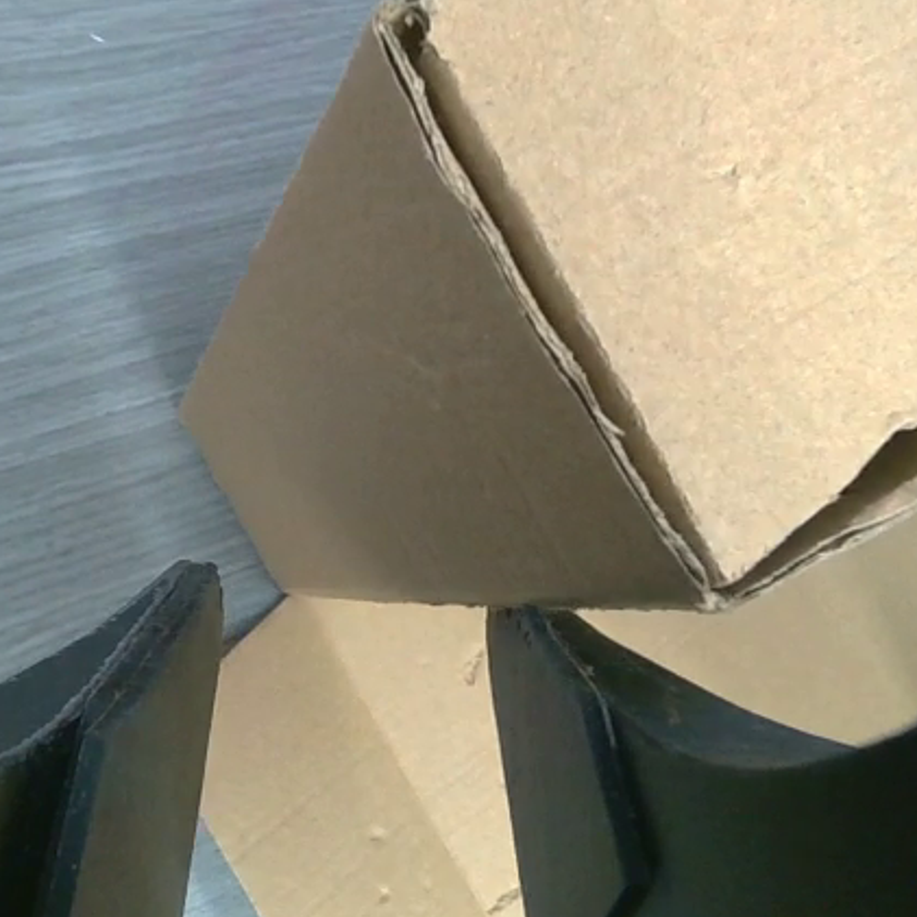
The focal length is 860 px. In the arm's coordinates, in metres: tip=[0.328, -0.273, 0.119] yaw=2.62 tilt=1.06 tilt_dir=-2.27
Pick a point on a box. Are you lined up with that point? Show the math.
Box: at (654, 266)
Spot straight below the gripper: (250, 606)
Offset right in the picture ≈ 0.008 m
Offset up in the picture ≈ 0.030 m
Picture right, in the arm's axes = (cos(yaw), sin(yaw)) = (cos(2.62), sin(2.62)) = (-0.867, 0.498)
Picture up, in the arm's axes = (-sin(yaw), cos(yaw)) = (-0.498, -0.867)
Move = offset right × picture right + offset up × picture up = 0.008 × (-0.867, 0.498) + 0.030 × (-0.498, -0.867) = (-0.022, -0.022) m
New position = tip + move = (0.328, -0.273) + (-0.022, -0.022) = (0.306, -0.295) m
Length of the move = √((-0.022)² + (-0.022)²) = 0.031 m
Lined up (within 0.02 m)? 0.031 ≥ 0.02, so no
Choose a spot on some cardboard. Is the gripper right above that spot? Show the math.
Cardboard: at (353, 809)
Spot straight below the gripper: (250, 606)
Offset right in the picture ≈ 0.032 m
Offset up in the picture ≈ -0.058 m
Picture right, in the arm's axes = (cos(yaw), sin(yaw)) = (cos(2.62), sin(2.62)) = (-0.867, 0.498)
Picture up, in the arm's axes = (-sin(yaw), cos(yaw)) = (-0.498, -0.867)
Move = offset right × picture right + offset up × picture up = 0.032 × (-0.867, 0.498) + (-0.058) × (-0.498, -0.867) = (0.001, 0.066) m
New position = tip + move = (0.328, -0.273) + (0.001, 0.066) = (0.329, -0.207) m
Length of the move = √(0.001² + 0.066²) = 0.066 m
Lined up (within 0.02 m)? 0.066 ≥ 0.02, so no
